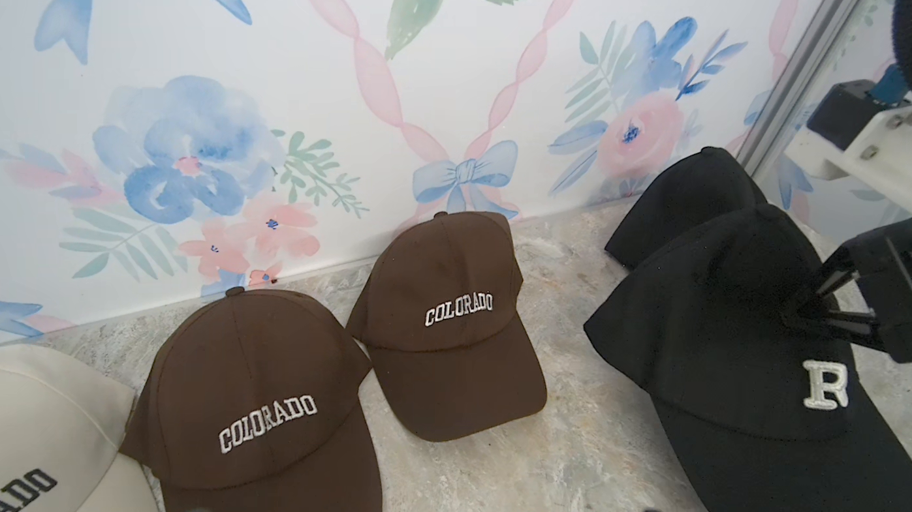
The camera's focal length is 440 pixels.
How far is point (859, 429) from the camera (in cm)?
30.0
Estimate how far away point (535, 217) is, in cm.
64.5
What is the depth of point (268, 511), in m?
0.313
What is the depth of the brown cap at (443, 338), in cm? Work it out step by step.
True span ≈ 19.4 cm
Opposite edges: (415, 225), (468, 434)
Span in pixels = √((468 - 415)² + (434 - 225)²) = 216 px
Depth = focal length × true span / span in pixels = 440 × 19.4 / 216 = 39.5 cm
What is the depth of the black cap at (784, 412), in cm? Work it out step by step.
True span ≈ 13.3 cm
Opposite edges: (689, 479), (854, 364)
Span in pixels = √((854 - 689)² + (479 - 364)²) = 201 px
Depth = focal length × true span / span in pixels = 440 × 13.3 / 201 = 29.1 cm
